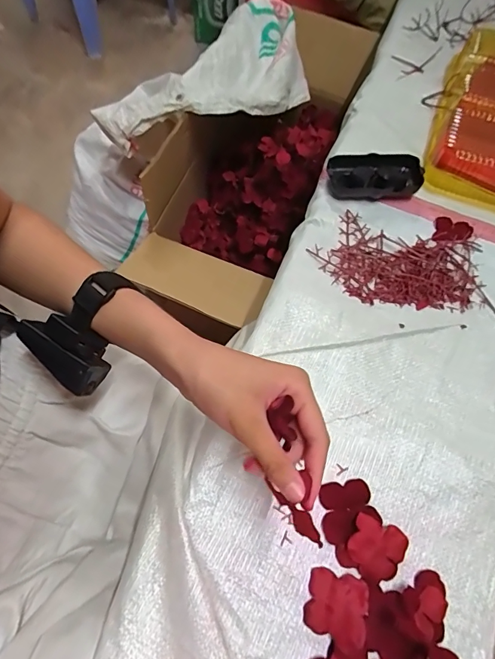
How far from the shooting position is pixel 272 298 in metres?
0.421

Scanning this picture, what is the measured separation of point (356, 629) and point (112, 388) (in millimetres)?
275

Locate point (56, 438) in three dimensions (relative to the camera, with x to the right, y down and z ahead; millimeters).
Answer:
(-160, 91, 344)

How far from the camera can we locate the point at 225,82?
0.696 meters

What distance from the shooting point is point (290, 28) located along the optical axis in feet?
2.449

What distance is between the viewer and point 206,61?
2.226ft

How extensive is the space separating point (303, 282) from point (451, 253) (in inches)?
6.63

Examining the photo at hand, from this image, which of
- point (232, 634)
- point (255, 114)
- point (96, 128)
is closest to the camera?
point (232, 634)

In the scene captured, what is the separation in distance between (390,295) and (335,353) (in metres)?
0.098

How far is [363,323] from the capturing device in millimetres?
418

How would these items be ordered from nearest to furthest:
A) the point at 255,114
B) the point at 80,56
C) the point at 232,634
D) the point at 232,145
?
the point at 232,634
the point at 255,114
the point at 232,145
the point at 80,56

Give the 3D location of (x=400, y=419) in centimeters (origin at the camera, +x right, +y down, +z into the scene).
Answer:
(14.5, 8.5, 38.9)

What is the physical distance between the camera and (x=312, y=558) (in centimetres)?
34.1

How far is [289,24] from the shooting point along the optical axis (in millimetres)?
745

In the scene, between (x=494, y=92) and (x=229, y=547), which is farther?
(x=494, y=92)

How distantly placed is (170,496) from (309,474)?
0.142m

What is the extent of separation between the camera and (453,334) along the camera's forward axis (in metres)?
0.429

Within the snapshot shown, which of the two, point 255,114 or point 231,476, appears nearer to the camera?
point 231,476

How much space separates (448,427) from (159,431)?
0.895 feet

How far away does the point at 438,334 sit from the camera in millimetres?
425

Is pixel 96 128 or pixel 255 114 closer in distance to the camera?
pixel 255 114

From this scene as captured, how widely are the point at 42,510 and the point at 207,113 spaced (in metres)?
0.610

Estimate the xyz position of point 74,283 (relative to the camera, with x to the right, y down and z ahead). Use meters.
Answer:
(-0.137, -0.036, 0.324)
